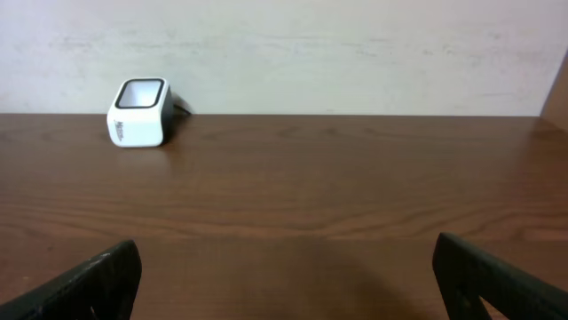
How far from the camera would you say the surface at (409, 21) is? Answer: about 20.0 inches
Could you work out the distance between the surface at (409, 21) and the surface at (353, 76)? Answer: about 5.1 inches
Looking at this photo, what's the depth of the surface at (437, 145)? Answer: about 19.4 inches
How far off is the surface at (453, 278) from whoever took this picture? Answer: about 3.3 inches
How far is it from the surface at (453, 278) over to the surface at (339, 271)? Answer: about 8.1 inches
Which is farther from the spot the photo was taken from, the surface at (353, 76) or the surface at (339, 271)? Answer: the surface at (353, 76)
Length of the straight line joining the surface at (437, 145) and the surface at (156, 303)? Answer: about 18.6 inches
